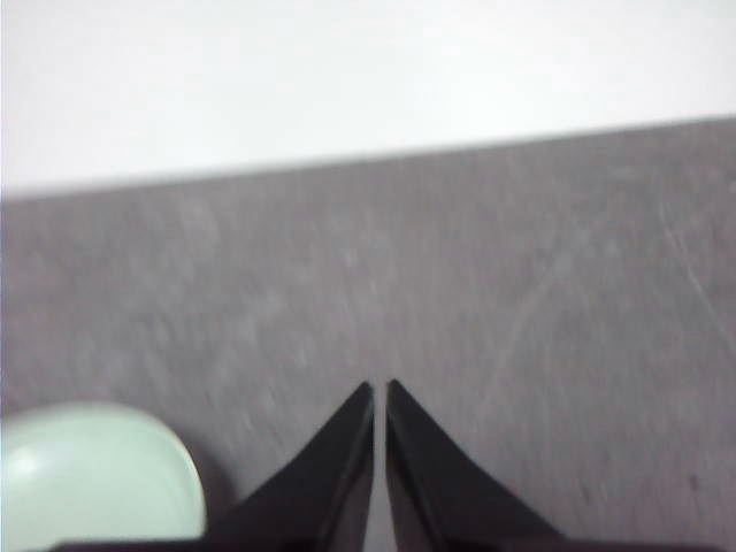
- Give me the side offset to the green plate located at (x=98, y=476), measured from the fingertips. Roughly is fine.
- 16cm to the left, approximately.
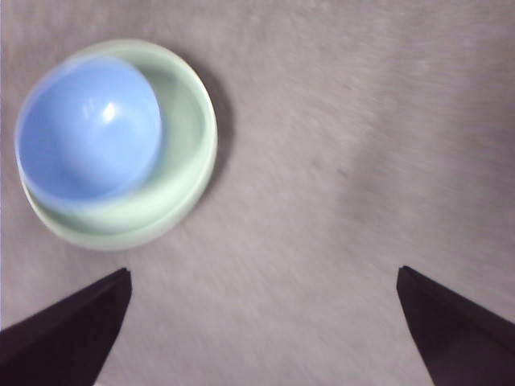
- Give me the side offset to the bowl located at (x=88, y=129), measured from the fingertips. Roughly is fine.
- 17cm to the left, approximately.
